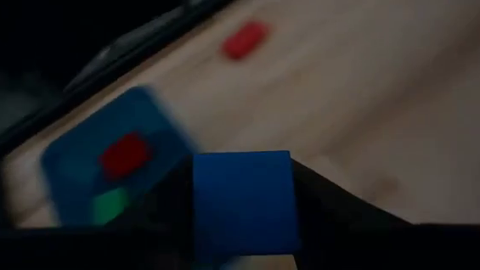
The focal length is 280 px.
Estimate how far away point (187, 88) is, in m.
0.34
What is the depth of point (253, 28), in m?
0.35
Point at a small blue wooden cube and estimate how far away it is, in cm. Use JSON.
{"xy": [245, 211], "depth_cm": 7.4}
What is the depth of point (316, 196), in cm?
7.0
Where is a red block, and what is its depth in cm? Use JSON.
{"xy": [126, 155], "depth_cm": 28.6}
